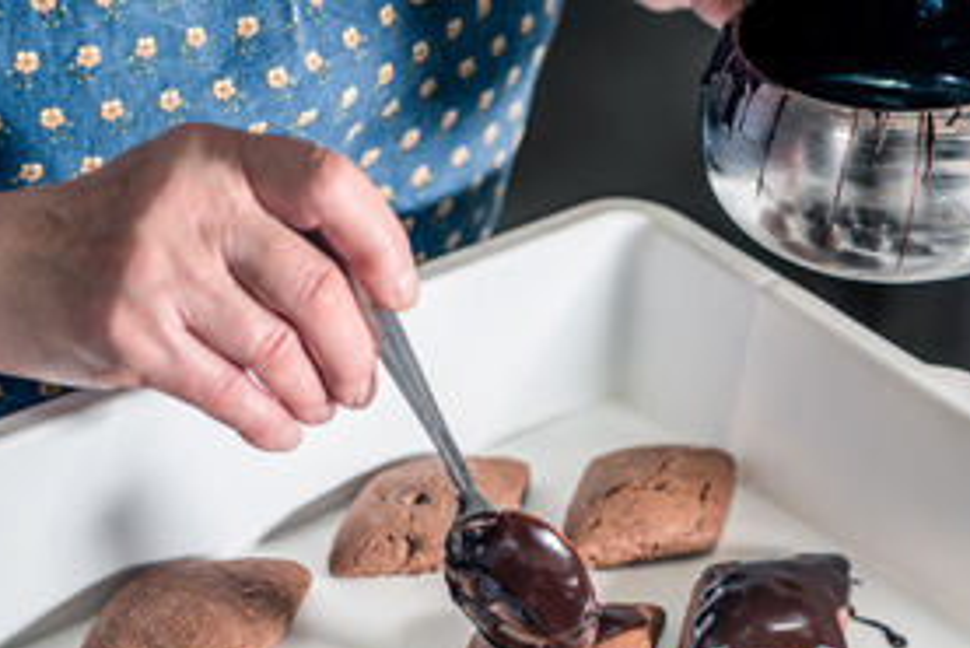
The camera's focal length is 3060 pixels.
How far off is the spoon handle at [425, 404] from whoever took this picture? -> 80 cm from the camera.
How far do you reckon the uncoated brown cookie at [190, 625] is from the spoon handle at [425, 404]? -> Roughly 9 cm in a straight line.
